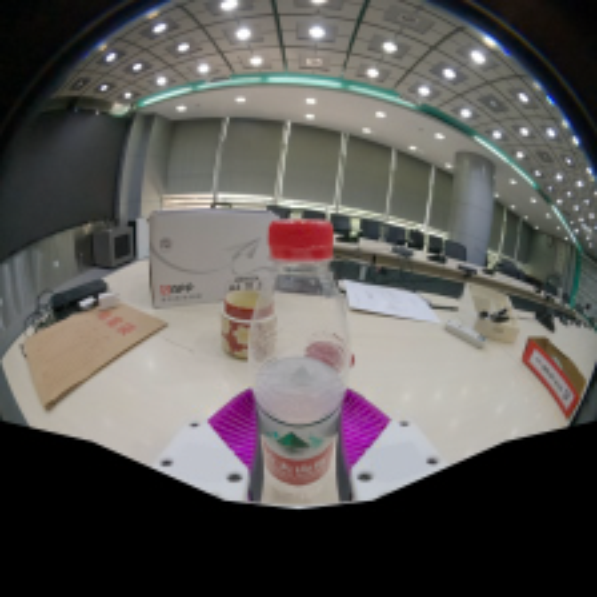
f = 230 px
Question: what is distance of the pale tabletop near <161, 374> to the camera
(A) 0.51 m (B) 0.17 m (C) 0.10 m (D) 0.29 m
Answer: D

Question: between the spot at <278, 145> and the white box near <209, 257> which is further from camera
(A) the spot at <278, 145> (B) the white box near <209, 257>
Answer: A

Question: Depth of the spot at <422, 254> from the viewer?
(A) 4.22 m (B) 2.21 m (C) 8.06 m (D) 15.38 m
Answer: B

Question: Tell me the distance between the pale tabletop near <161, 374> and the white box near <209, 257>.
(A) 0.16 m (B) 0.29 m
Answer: B

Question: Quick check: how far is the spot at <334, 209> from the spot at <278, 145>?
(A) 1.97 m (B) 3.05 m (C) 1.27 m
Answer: A

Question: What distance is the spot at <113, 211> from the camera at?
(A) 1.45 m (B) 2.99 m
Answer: B

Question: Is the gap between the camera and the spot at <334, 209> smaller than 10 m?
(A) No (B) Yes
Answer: B

